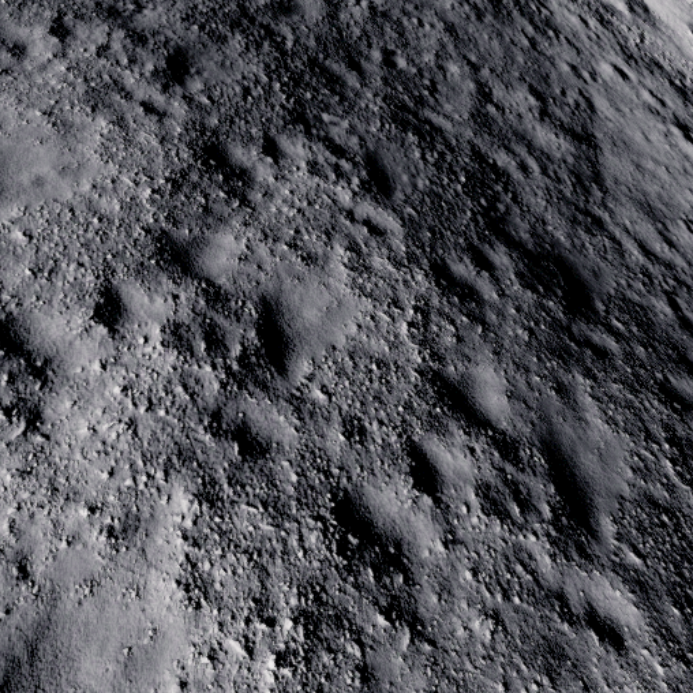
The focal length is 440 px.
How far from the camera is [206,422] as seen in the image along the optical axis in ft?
15.1

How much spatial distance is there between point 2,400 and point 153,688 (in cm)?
296

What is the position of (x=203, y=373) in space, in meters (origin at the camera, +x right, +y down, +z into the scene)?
(-1.64, 0.30, 4.93)

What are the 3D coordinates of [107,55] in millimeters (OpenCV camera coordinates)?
(-4138, -5021, 7305)

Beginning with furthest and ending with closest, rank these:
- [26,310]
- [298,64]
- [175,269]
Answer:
[298,64], [175,269], [26,310]

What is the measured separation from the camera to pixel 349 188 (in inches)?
296

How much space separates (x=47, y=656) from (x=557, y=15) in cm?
2236

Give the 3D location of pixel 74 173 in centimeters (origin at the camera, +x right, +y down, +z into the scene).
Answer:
(-377, -238, 585)

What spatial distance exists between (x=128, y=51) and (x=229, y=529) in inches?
325

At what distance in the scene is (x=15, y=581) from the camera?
3475 millimetres

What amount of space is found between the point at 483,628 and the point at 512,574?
2.14ft

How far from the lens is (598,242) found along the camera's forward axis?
9.41 metres

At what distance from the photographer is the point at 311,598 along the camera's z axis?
13.1ft

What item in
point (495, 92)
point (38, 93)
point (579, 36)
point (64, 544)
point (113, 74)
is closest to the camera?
point (64, 544)

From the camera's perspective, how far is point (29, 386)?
4.32 meters

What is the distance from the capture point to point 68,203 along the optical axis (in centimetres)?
558

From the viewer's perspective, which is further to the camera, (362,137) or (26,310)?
(362,137)

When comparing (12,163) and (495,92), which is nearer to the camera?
(12,163)

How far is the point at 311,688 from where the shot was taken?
3.61 metres

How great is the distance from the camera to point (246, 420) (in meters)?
4.76

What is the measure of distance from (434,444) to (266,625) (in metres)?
2.64

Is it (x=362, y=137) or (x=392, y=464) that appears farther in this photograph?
(x=362, y=137)

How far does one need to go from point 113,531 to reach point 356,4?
1333 centimetres
